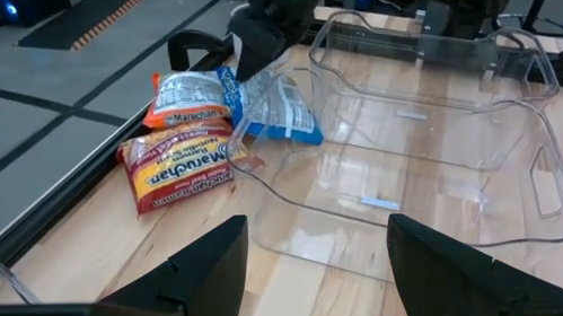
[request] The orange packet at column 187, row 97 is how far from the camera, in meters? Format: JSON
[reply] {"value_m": 0.476}
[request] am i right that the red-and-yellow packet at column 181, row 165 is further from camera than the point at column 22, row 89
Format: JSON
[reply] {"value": false}
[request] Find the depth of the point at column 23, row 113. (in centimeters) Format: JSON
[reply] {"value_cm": 221.1}
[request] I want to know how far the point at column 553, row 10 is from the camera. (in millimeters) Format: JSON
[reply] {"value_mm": 3004}
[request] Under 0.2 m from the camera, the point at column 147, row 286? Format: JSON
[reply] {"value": true}
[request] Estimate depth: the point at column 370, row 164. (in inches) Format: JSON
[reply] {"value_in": 18.0}
